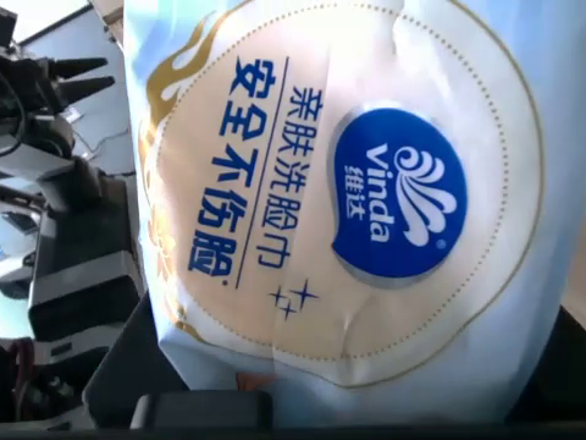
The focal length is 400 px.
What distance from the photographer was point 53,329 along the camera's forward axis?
0.521 m

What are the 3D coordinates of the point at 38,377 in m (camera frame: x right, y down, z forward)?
(-0.291, 0.180, 0.454)

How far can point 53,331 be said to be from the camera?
52.0cm

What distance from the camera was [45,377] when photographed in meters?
0.460

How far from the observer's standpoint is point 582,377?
6.9 cm

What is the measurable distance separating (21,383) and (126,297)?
0.146 metres

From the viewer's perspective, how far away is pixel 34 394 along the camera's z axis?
441 mm

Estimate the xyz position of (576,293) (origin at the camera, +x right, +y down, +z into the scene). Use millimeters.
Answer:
(299, 78, 416)

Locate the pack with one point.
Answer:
(355,194)

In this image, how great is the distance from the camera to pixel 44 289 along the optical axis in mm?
533

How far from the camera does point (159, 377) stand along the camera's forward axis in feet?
0.235

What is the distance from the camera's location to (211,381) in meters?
0.069

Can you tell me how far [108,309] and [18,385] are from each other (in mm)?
129
